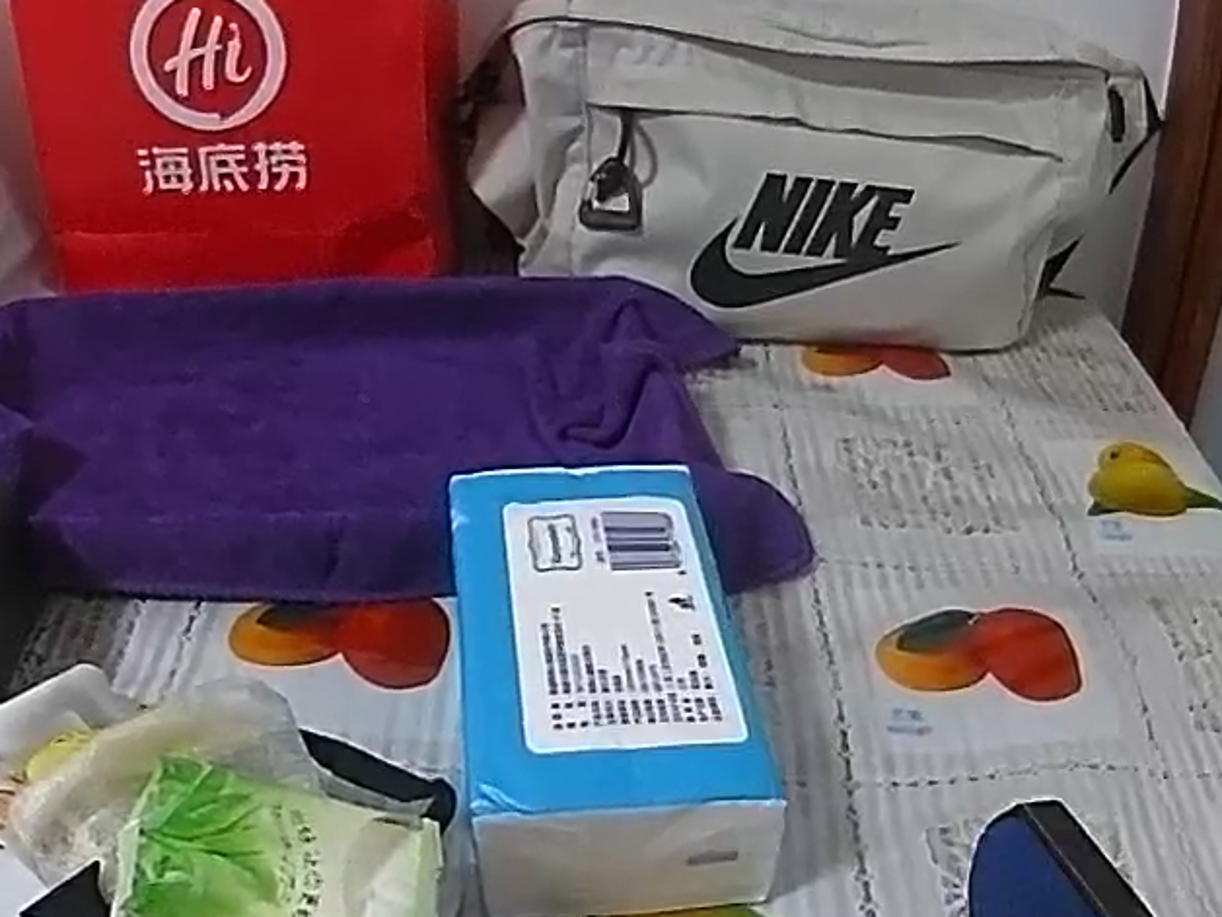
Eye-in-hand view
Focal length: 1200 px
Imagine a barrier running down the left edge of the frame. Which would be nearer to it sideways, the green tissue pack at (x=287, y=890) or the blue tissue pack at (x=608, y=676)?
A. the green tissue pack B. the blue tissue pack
A.
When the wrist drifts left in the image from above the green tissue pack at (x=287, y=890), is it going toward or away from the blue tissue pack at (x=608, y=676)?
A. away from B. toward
A.
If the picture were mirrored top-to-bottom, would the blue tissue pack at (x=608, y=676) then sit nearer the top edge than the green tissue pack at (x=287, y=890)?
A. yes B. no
B.
